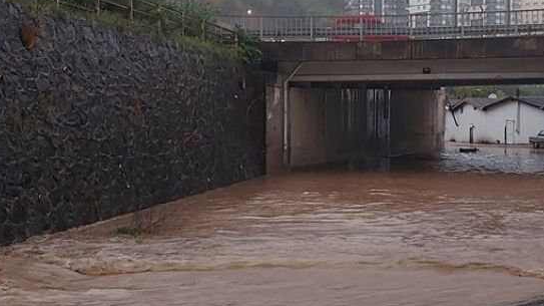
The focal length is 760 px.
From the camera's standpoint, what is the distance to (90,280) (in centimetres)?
1150

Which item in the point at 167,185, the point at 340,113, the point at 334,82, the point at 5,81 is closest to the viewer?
the point at 5,81

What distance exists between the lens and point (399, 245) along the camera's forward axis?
14391 millimetres

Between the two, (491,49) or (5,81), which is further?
(491,49)

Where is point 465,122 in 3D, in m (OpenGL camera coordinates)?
(17.02, 2.64, -66.09)

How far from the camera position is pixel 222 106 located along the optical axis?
2575 centimetres

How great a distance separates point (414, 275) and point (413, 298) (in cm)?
147

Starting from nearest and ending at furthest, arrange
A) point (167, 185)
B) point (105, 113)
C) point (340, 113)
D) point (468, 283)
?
point (468, 283) → point (105, 113) → point (167, 185) → point (340, 113)

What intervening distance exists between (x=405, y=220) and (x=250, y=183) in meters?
9.87

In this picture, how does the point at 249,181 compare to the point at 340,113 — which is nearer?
the point at 249,181

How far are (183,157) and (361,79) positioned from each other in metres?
12.9

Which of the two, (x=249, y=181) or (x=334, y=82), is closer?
(x=249, y=181)

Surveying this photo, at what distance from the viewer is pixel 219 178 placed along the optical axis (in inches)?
990

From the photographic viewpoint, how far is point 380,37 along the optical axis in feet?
106

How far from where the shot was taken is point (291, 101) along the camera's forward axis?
107 ft

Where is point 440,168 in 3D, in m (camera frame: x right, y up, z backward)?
(8.17, -0.72, -36.61)

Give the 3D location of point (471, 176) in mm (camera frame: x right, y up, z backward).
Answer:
(8358, -961, -31578)

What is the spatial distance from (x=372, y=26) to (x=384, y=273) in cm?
2293

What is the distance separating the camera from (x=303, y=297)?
10277 millimetres

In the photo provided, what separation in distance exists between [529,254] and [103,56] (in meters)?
10.4

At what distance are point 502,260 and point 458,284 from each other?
212cm

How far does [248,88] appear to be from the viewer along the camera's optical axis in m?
28.7

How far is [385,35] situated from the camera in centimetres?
3264
